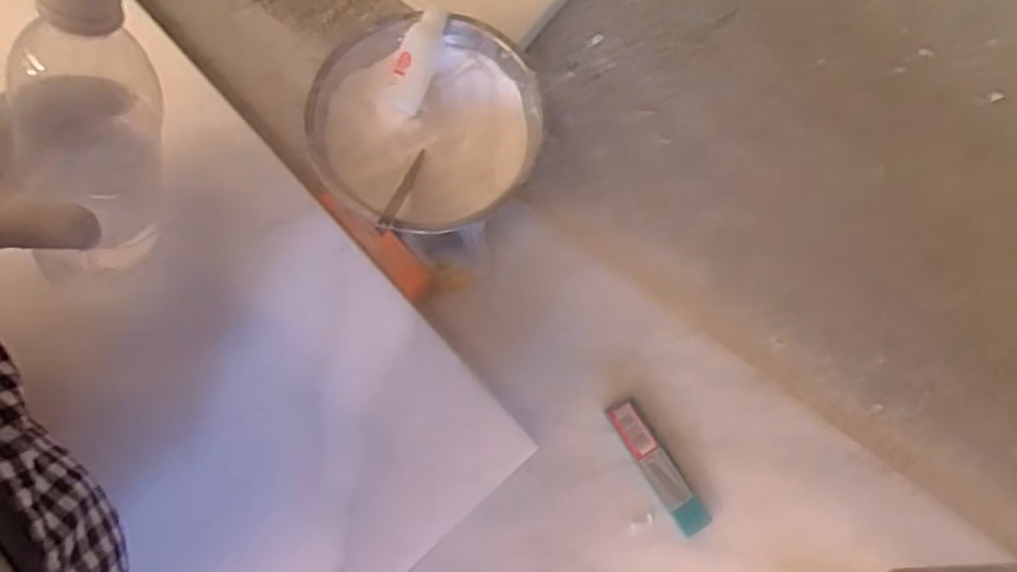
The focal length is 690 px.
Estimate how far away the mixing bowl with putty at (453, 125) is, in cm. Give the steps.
Opposite edges: (303, 125), (545, 125)
True size ≈ 17.4 cm
Size in the image = 545 − 303 = 242 px
Depth = focal length × true size ÷ size in the image = 690 × 17.4 ÷ 242 = 49.6 cm
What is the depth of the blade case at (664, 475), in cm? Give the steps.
Opposite edges: (614, 401), (701, 532)
True size ≈ 10.6 cm
Size in the image = √((701 − 614)² + (532 − 401)²) = 157 px
Depth = focal length × true size ÷ size in the image = 690 × 10.6 ÷ 157 = 46.6 cm
